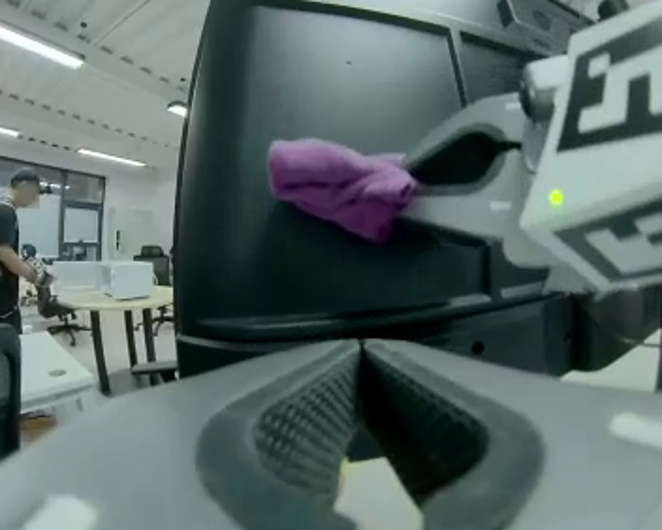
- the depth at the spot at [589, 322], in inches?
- roughly 10.5 in
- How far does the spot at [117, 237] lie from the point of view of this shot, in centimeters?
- roughly 473.3 cm
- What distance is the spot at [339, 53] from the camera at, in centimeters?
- roughly 23.3 cm
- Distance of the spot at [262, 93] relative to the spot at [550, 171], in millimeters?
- roughly 241 mm
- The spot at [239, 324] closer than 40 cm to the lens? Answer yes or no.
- yes
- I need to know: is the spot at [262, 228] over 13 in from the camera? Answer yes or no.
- no
